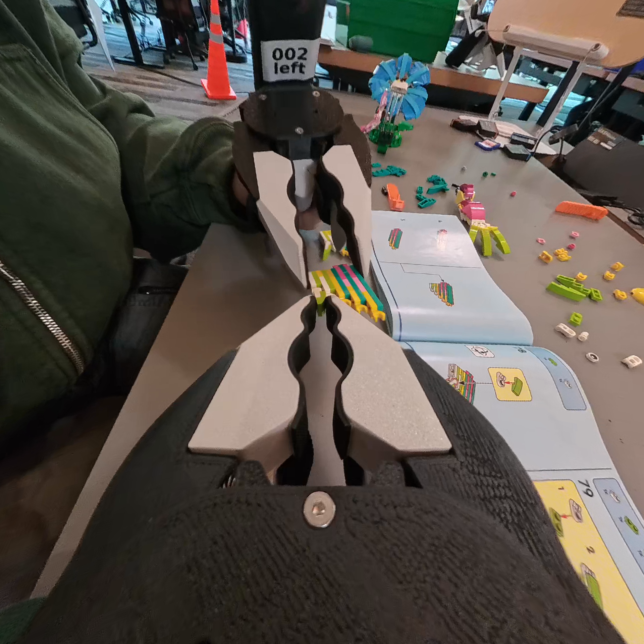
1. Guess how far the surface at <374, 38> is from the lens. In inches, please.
28.3 in
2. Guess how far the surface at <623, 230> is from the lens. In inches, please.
16.0 in
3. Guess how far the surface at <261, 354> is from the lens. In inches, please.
3.7 in
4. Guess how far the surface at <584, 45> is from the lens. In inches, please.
19.2 in
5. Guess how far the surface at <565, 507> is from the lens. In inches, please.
6.1 in
